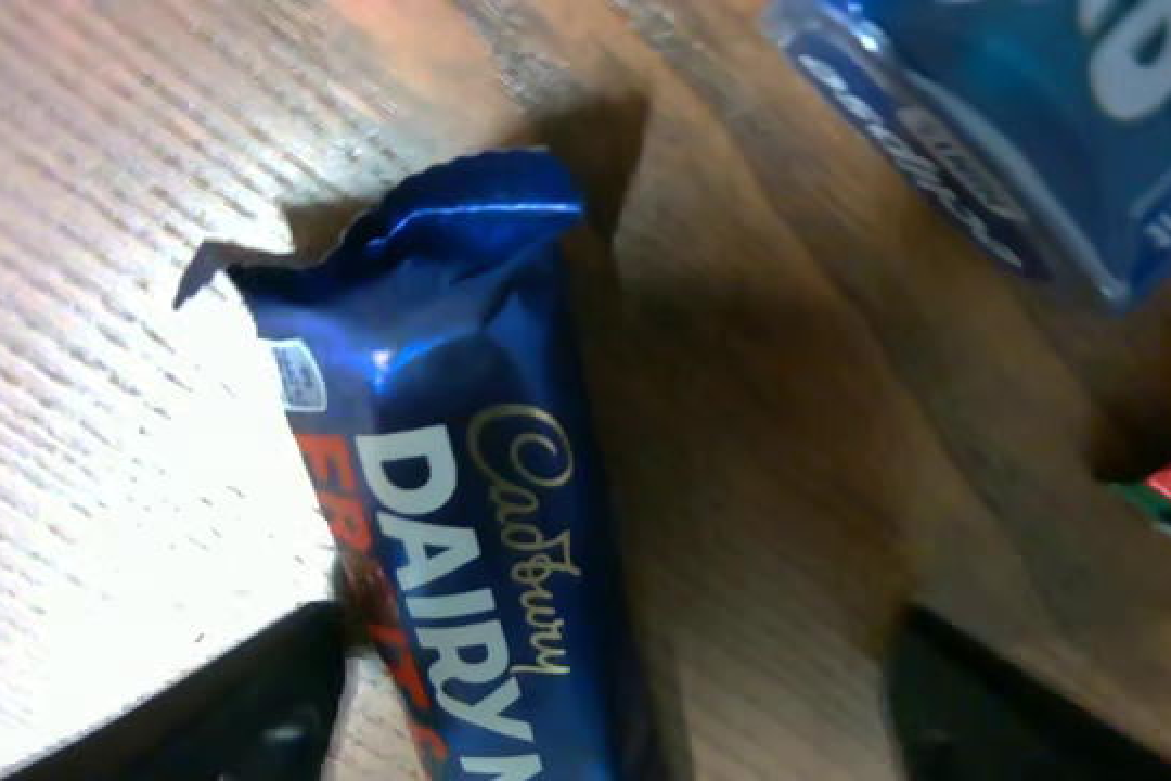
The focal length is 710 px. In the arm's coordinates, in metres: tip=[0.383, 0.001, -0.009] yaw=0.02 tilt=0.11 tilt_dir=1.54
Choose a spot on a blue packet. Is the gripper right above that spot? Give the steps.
Blue packet: pixel (415, 328)
Where the gripper would land: (604, 640)
Error right in the picture ≈ -0.018 m
Error up in the picture ≈ 0.047 m
Picture right, in the arm's axes = (cos(yaw), sin(yaw)) = (cos(0.02), sin(0.02)) = (1.000, 0.020)
Picture up, in the arm's axes = (-sin(yaw), cos(yaw)) = (-0.020, 1.000)
Move = error right × picture right + error up × picture up = -0.018 × (1.000, 0.020) + 0.047 × (-0.020, 1.000) = (-0.019, 0.047) m
Goal = tip + move = (0.383, 0.001) + (-0.019, 0.047) = (0.364, 0.048) m
Distance to move = √((-0.019)² + 0.047²) = 0.051 m
Lined up (within 0.02 m)? 0.051 ≥ 0.02, so no
